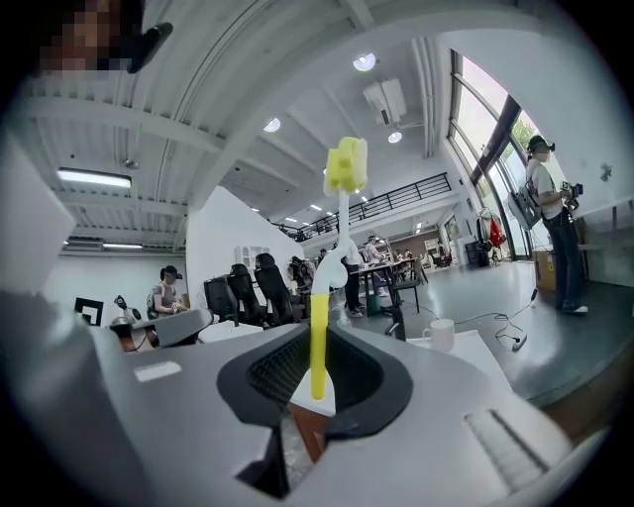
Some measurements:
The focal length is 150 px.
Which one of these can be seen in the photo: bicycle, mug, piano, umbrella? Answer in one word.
Mug

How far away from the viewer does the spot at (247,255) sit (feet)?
Approximately 11.7 ft.

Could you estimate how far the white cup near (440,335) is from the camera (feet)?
Approximately 1.2 ft.

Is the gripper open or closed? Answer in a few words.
Closed on a yellow and white object

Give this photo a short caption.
Wide-angle view of a busy indoor workspace

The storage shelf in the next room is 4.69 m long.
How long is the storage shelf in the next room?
4.69 m

